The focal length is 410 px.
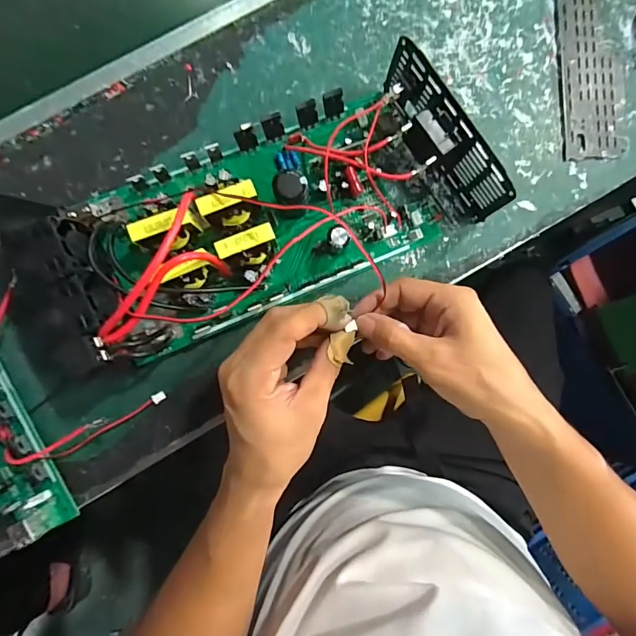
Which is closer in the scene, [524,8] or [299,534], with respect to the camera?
[524,8]

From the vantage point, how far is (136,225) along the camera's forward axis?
0.290 metres

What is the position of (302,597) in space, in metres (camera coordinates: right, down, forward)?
(-0.011, 0.228, 0.335)

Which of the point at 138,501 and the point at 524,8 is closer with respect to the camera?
the point at 524,8

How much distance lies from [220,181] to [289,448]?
0.193 meters

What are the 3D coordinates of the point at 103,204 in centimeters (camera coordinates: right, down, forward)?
(-15.9, -8.5, 32.6)

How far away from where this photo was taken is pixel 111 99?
34.1 cm

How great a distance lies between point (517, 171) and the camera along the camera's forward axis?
328 mm

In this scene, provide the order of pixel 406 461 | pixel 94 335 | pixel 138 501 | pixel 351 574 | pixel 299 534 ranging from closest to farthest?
pixel 94 335
pixel 351 574
pixel 299 534
pixel 406 461
pixel 138 501

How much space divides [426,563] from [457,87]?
1.258 ft

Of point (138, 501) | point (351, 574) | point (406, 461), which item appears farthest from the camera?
point (138, 501)

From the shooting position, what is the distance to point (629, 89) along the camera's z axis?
32.6 cm

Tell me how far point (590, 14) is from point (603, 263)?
2.241ft

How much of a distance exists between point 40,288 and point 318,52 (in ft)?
0.896

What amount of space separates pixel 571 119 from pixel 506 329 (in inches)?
11.92

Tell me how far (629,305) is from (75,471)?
102.8cm

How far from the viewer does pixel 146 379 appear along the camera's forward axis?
33.8cm

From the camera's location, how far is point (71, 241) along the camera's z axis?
0.297 metres

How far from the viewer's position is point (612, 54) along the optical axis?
0.326 meters

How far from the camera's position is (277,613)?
0.350 meters

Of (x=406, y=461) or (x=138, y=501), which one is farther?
(x=138, y=501)

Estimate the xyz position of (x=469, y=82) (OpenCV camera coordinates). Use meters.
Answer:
(0.127, -0.196, 0.330)

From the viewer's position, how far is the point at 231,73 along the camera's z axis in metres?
0.336
